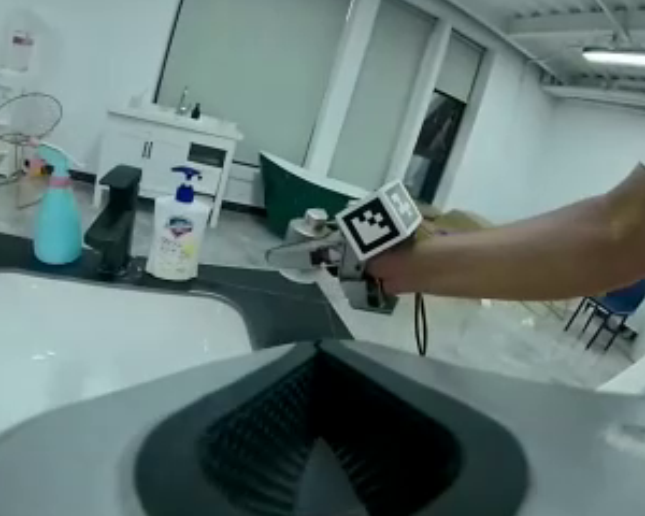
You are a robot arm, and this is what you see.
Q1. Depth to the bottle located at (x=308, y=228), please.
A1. The distance between the lens and the bottle located at (x=308, y=228) is 45.5 cm.

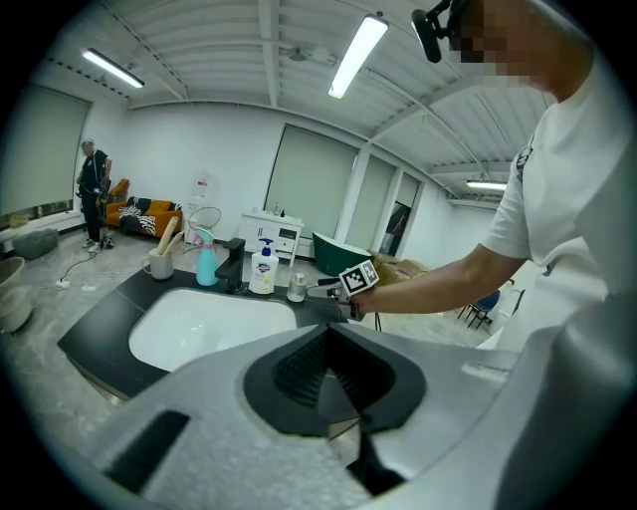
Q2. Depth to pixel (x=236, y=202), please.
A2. The distance between the lens and pixel (x=236, y=202) is 254.4 cm.

